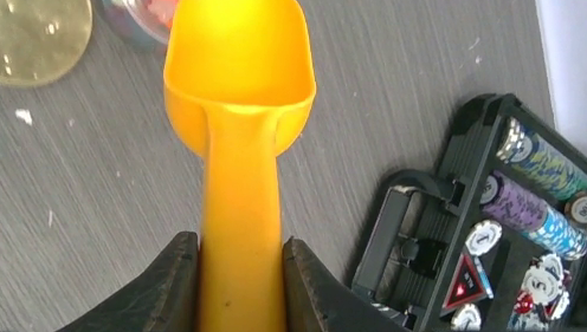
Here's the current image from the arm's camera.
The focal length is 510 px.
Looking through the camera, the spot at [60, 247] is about 317mm away.
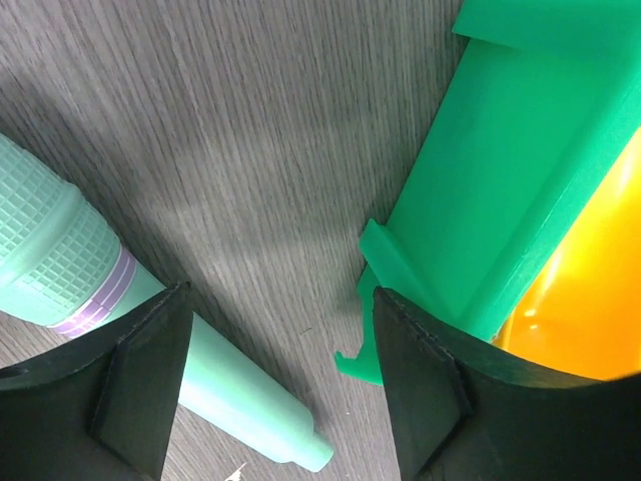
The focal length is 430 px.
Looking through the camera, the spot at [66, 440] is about 64mm away.
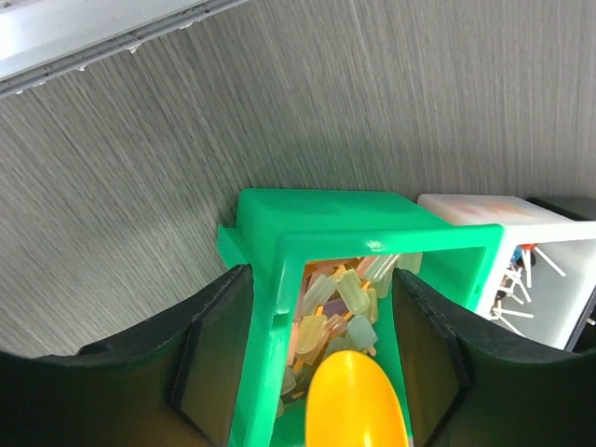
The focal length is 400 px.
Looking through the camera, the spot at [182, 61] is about 174mm away.
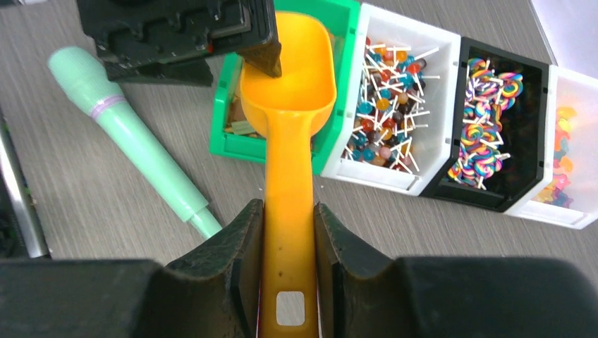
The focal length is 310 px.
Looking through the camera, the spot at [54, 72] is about 285mm away.
